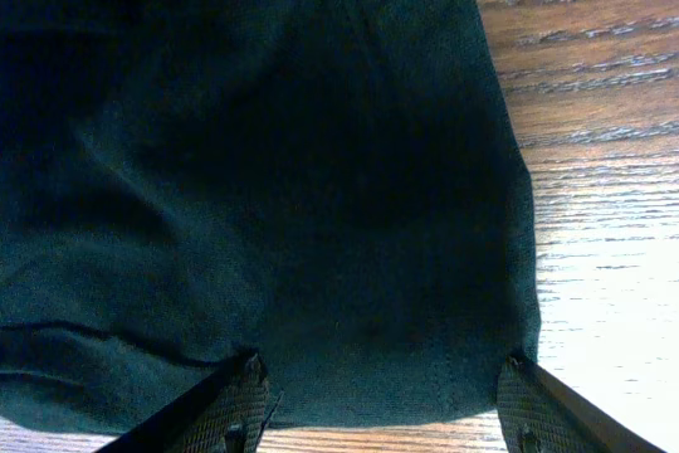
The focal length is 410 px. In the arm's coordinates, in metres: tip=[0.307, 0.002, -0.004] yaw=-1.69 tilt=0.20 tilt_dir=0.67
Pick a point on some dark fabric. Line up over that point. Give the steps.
Dark fabric: pixel (257, 180)
Where the gripper would land: (383, 360)
Error right in the picture ≈ -0.028 m
Error up in the picture ≈ 0.044 m
Picture right, in the arm's axes = (cos(yaw), sin(yaw)) = (cos(-1.69), sin(-1.69)) = (-0.119, -0.993)
Picture up, in the arm's axes = (-sin(yaw), cos(yaw)) = (0.993, -0.119)
Move = error right × picture right + error up × picture up = -0.028 × (-0.119, -0.993) + 0.044 × (0.993, -0.119) = (0.047, 0.023) m
Goal = tip + move = (0.307, 0.002) + (0.047, 0.023) = (0.354, 0.025) m
Distance to move = √(0.047² + 0.023²) = 0.052 m
Lined up before moving (within 0.02 m)? 0.052 ≥ 0.02, so no
